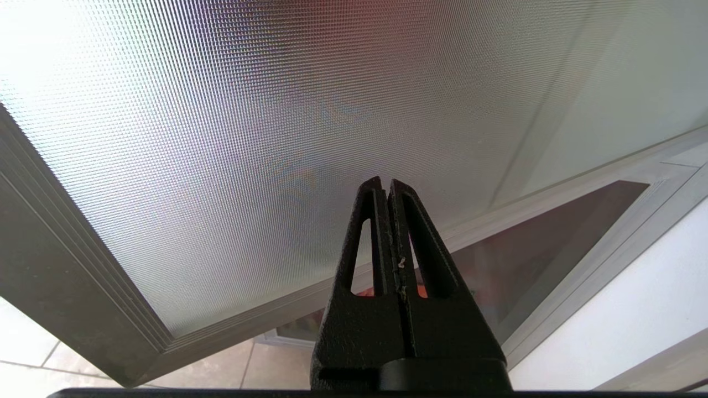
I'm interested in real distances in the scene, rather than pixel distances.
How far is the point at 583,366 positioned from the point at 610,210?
318 millimetres

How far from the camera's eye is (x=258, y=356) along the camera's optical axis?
1.104 meters

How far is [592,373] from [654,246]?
245 mm

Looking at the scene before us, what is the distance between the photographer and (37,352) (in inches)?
42.32

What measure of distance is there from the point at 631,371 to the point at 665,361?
0.203ft

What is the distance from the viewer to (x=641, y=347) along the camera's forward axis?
1.653ft

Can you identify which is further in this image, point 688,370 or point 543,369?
point 543,369

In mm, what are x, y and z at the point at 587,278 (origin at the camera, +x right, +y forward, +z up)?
(371, 580, -129)

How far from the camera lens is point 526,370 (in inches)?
32.28

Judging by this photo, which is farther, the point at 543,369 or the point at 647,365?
the point at 543,369

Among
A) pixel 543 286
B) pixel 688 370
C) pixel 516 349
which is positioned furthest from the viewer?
pixel 516 349

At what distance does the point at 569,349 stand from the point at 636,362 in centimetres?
16.7

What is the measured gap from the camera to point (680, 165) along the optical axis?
41.1cm

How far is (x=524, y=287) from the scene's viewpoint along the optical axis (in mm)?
630

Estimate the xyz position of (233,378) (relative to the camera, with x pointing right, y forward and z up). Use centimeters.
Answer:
(-36.6, 105.6, -52.9)

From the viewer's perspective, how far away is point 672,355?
45.8cm

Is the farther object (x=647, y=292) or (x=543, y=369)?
(x=543, y=369)

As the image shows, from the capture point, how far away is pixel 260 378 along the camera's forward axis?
1062 millimetres

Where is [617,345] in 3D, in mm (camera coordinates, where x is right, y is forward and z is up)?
(397, 550, -226)

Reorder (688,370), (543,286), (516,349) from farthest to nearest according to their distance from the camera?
(516,349), (543,286), (688,370)

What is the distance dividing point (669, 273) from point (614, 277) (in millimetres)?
102

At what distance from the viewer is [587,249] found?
1.756 feet

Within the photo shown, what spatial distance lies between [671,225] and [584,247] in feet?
0.343
